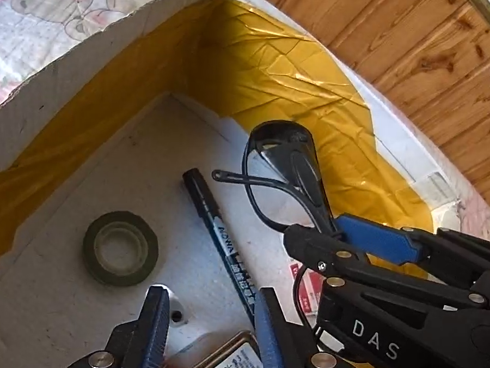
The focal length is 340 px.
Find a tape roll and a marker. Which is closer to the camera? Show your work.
Tape roll: at (121, 248), depth ≈ 20.3 cm
Marker: at (200, 191), depth ≈ 23.4 cm
Comparison: 20.3 < 23.4
Answer: tape roll
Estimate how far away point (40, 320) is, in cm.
17.1
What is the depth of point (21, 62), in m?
0.22
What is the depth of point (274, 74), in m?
0.21
